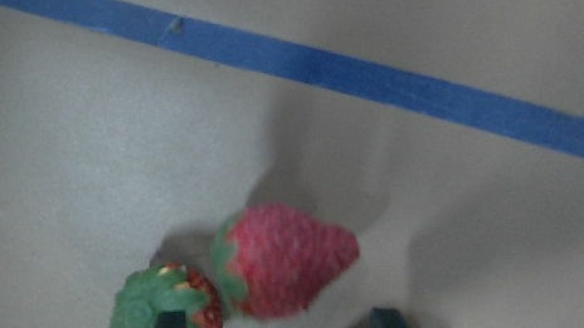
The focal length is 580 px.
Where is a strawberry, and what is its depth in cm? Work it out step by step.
Position in the image: (275, 256)
Edges: (217, 271), (358, 245)
Apparent span = √((358 - 217)² + (271 - 245)²) = 143 px
Physical span ≈ 4.1 cm
Depth = focal length × physical span / apparent span = 580 × 4.1 / 143 = 16.6 cm
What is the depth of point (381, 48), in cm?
14.7
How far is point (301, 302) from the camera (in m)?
0.16
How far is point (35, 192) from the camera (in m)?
0.18
